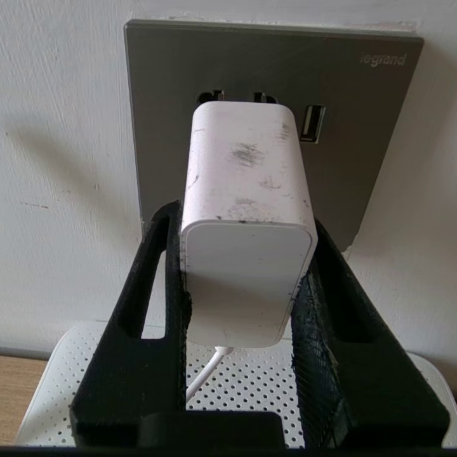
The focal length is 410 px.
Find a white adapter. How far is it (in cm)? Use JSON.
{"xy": [249, 222], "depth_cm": 8.7}
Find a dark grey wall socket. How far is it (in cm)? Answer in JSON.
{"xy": [362, 126], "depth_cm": 12.5}
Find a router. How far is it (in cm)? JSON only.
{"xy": [45, 393], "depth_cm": 19.1}
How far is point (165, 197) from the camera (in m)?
0.15
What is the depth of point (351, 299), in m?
0.09
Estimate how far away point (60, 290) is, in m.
0.20
